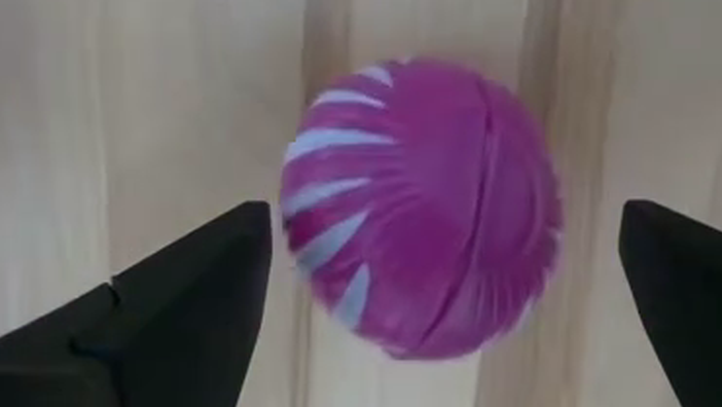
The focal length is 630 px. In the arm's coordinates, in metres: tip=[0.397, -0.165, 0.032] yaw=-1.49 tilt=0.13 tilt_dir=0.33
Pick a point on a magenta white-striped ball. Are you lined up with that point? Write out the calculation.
Magenta white-striped ball: at (423, 209)
Spot straight below the gripper: (452, 235)
Error right in the picture ~ -0.005 m
Error up in the picture ~ 0.008 m
Picture right, in the arm's axes = (cos(yaw), sin(yaw)) = (cos(-1.49), sin(-1.49)) = (0.081, -0.997)
Picture up, in the arm's axes = (-sin(yaw), cos(yaw)) = (0.997, 0.081)
Move = error right * picture right + error up * picture up = -0.005 * (0.081, -0.997) + 0.008 * (0.997, 0.081) = (0.008, 0.006) m
New position = tip + move = (0.397, -0.165) + (0.008, 0.006) = (0.405, -0.159) m
Length of the move = sqrt(0.008**2 + 0.006**2) = 0.010 m
Lined up (within 0.02 m)? 0.010 < 0.02, so yes
